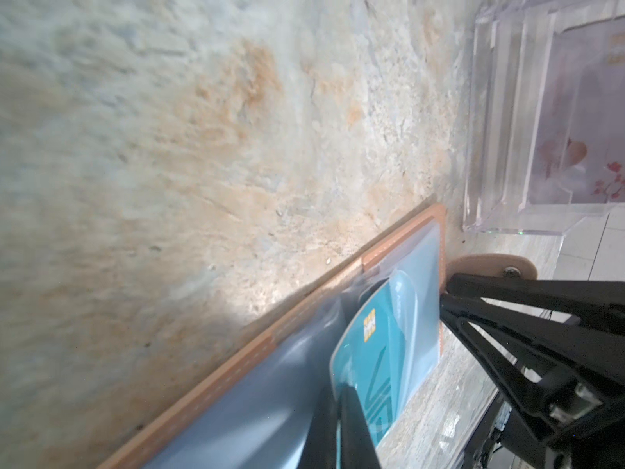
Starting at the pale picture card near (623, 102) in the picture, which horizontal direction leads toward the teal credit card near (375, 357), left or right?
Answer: left
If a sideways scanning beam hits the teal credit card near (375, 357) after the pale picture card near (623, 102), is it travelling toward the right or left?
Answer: left
